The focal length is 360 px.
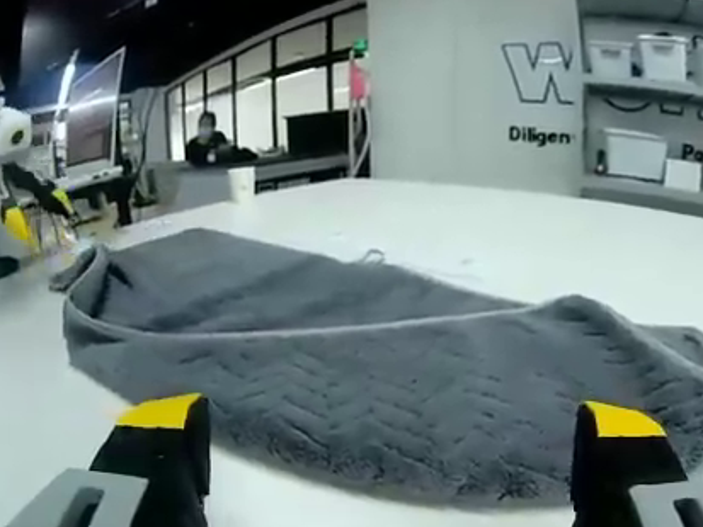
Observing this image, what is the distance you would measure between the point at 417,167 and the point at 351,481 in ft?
9.29

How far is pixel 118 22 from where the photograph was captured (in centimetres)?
299.6

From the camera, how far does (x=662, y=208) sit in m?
1.63

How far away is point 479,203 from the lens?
73.3cm

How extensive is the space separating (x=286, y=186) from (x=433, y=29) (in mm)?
1660

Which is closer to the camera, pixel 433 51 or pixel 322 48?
pixel 433 51

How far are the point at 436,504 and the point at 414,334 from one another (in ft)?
0.41

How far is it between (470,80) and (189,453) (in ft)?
9.21

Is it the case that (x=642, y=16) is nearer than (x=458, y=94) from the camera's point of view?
Yes

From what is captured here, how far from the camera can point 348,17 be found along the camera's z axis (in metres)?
3.35

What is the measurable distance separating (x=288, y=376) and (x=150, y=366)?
0.10 meters

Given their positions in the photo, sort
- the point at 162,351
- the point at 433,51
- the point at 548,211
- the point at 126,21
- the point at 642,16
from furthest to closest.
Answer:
the point at 126,21 > the point at 433,51 > the point at 642,16 > the point at 548,211 > the point at 162,351

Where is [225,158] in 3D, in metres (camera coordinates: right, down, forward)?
(-1.077, -0.867, 2.828)

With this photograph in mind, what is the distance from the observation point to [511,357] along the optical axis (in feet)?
0.66

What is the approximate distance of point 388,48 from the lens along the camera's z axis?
8.365 feet

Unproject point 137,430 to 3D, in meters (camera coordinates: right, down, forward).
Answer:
(-0.063, 0.049, 0.083)

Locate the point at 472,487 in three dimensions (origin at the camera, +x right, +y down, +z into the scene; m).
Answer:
(0.048, 0.096, 0.125)

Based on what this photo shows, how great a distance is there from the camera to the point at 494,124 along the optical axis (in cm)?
234.8

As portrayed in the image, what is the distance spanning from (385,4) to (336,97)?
147.9cm

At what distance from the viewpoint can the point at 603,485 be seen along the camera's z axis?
0.06 m

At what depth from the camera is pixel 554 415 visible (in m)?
0.15

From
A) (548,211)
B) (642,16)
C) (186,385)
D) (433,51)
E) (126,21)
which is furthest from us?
(126,21)

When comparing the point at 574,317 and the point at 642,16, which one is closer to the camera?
the point at 574,317
